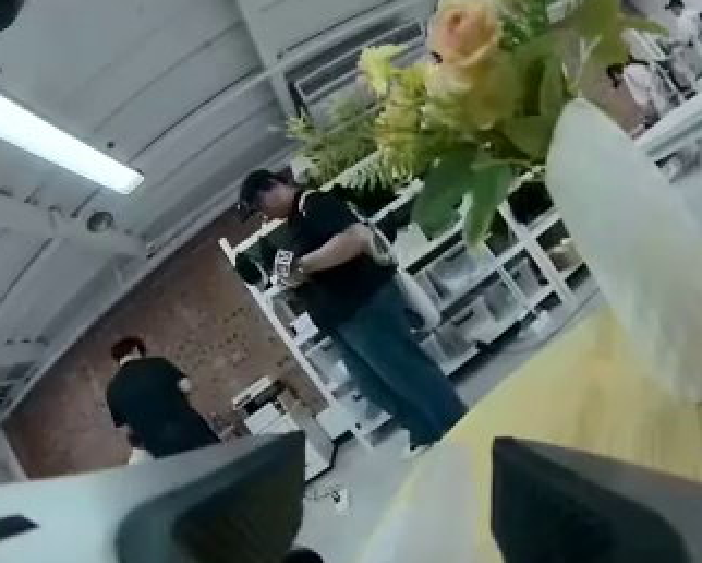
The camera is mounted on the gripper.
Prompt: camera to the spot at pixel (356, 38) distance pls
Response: 2.442 meters

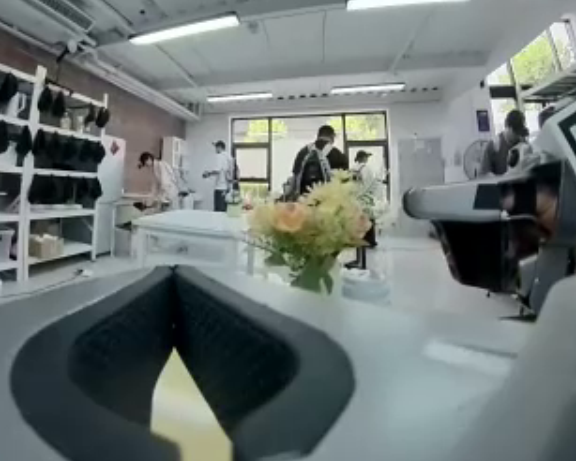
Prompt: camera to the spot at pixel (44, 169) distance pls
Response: 1.894 meters

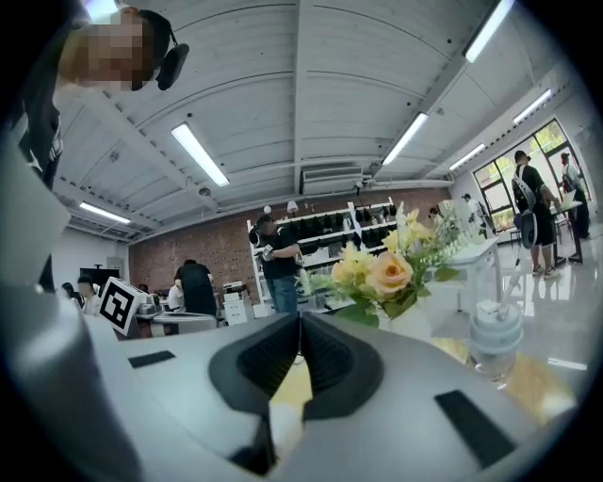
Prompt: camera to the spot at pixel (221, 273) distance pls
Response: 2.953 meters

